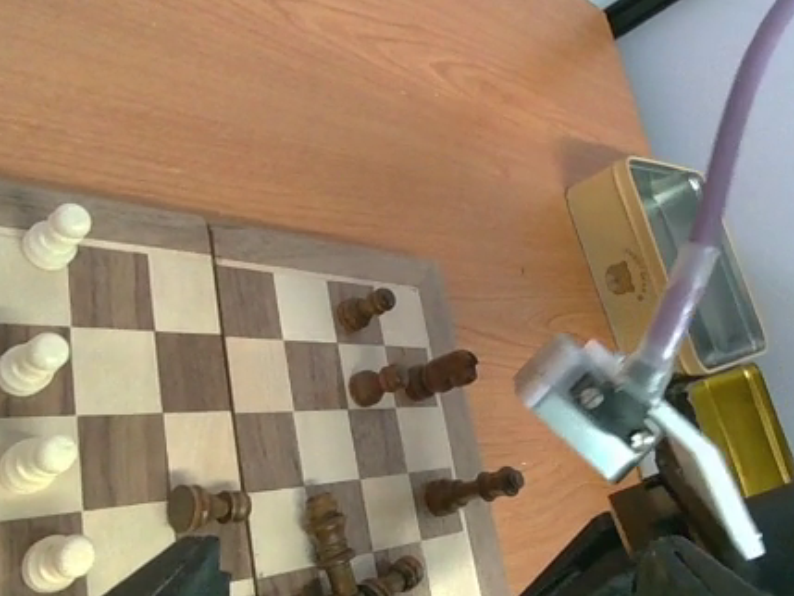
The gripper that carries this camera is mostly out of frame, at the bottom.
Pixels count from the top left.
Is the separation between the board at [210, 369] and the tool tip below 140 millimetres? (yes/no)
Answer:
No
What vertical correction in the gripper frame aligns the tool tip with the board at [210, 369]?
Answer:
61 millimetres down
